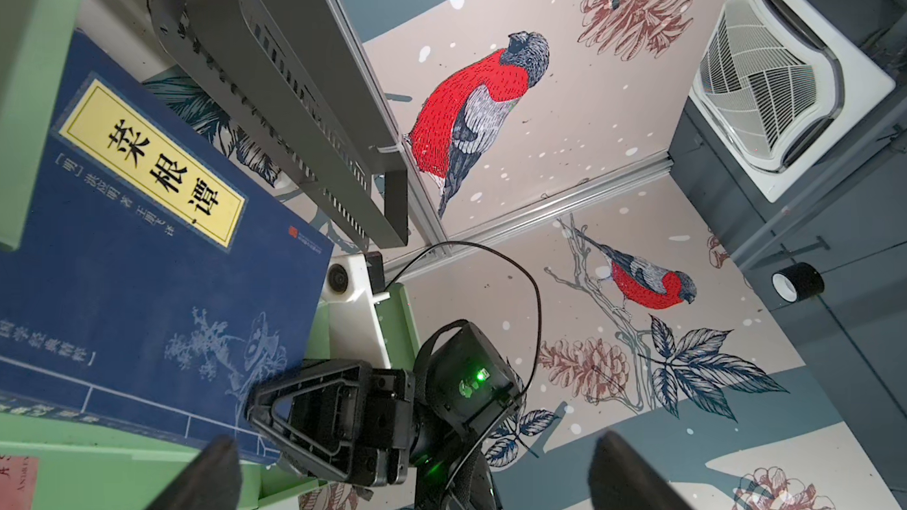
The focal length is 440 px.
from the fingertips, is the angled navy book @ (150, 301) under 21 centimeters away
Yes
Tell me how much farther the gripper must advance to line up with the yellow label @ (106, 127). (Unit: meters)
0.133 meters
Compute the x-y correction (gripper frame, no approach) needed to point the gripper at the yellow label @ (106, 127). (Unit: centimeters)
Left 14.2 centimeters, up 2.5 centimeters
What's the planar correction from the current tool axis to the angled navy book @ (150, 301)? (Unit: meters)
Left 0.123 meters, down 0.044 meters
